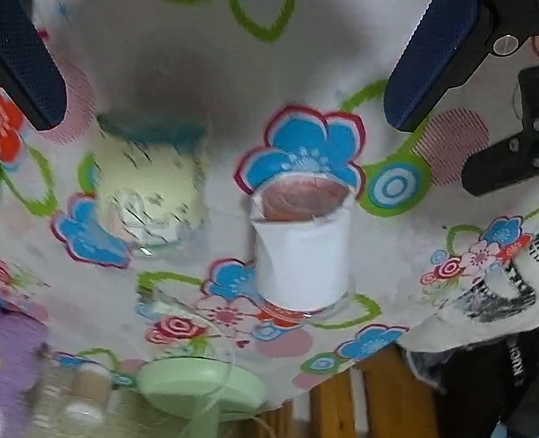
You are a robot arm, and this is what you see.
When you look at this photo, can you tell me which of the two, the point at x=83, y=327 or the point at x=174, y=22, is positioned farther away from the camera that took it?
The point at x=83, y=327.
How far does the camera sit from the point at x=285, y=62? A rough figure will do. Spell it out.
Twenty-one centimetres.
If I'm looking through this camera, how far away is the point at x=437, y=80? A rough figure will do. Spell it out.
Eight centimetres.
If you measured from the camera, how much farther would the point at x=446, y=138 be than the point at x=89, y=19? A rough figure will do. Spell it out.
Five centimetres.
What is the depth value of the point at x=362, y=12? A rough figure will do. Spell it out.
Nineteen centimetres.
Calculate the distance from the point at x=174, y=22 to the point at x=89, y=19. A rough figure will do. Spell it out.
Five centimetres.
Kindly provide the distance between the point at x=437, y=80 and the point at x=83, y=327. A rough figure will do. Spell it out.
Forty-two centimetres.
